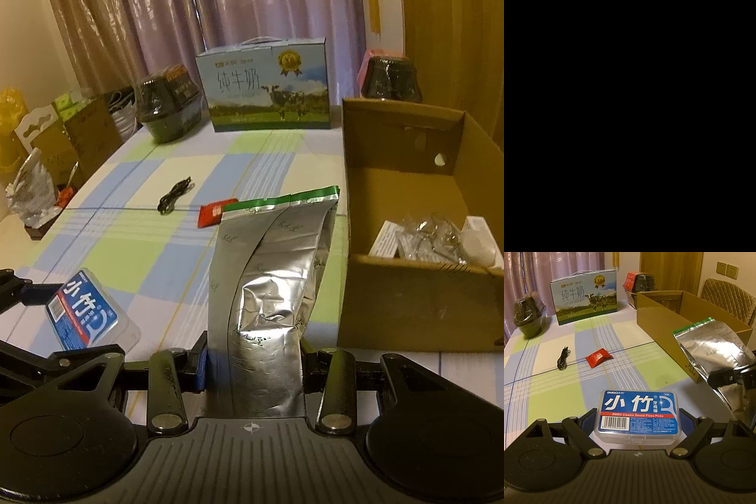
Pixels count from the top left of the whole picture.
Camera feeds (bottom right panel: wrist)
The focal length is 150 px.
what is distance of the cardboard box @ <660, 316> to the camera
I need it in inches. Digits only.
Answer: 14.3
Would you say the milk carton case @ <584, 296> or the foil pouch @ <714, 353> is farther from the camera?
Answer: milk carton case
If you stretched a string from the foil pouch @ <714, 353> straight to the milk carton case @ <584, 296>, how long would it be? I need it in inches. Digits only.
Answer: 20.8
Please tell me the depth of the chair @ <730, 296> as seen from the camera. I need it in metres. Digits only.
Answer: 0.639
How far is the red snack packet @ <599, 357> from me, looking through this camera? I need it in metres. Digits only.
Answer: 0.363
